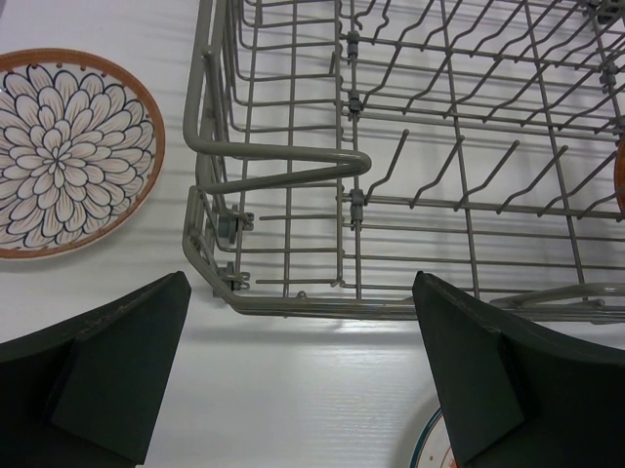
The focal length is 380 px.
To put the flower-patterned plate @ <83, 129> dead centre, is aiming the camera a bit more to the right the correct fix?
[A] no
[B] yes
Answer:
A
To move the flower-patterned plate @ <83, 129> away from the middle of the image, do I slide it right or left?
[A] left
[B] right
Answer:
A
